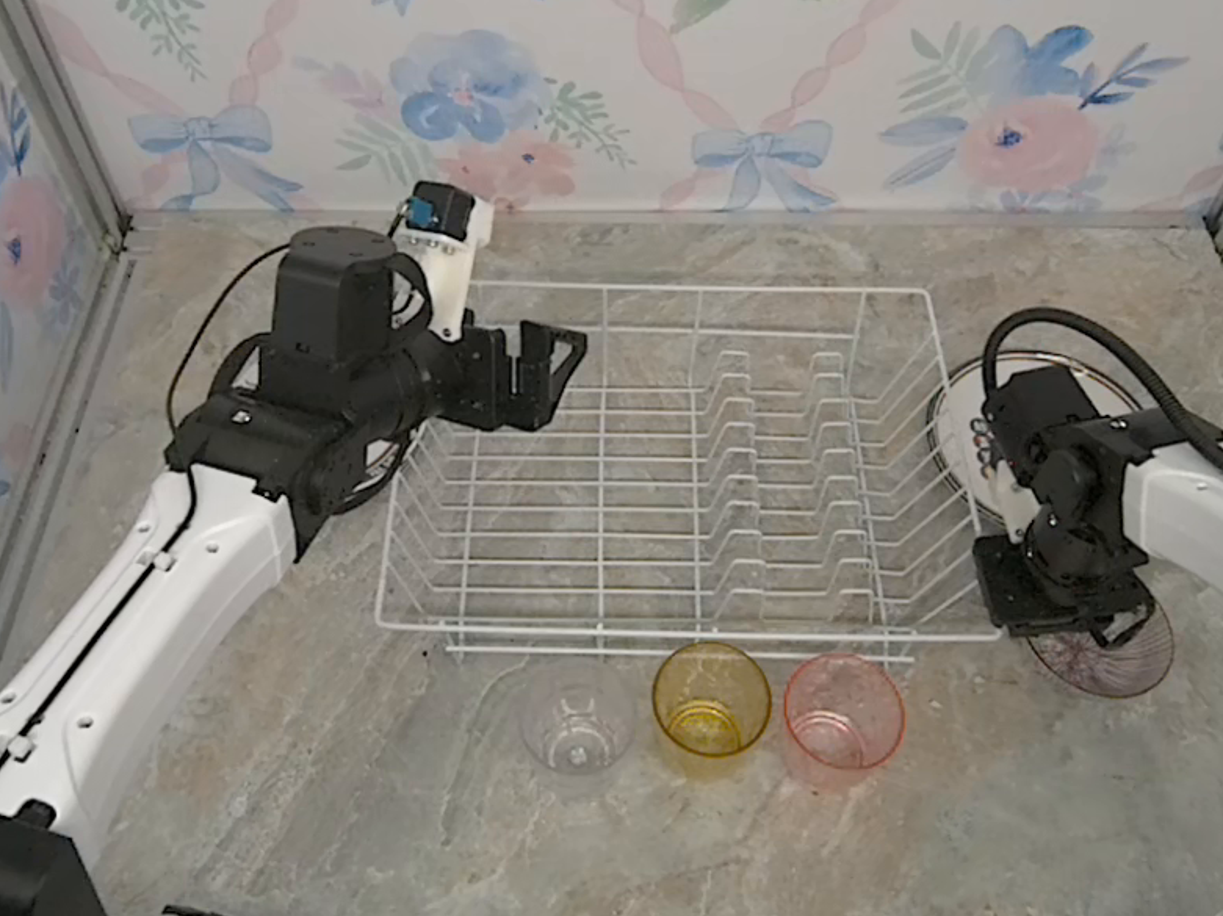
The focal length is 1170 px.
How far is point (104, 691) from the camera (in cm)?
46.2
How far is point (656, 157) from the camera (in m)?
1.212
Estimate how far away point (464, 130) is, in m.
1.181
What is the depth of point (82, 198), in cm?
119.9
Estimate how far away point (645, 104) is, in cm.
115.4
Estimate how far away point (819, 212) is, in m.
1.263
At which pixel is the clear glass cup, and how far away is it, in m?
(479, 561), 0.971 m
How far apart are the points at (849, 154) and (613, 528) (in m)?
0.482
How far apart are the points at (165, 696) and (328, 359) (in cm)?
18.6
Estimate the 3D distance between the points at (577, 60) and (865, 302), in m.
0.370
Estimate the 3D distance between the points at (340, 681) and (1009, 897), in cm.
51.4
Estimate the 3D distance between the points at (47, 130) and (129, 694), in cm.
82.4
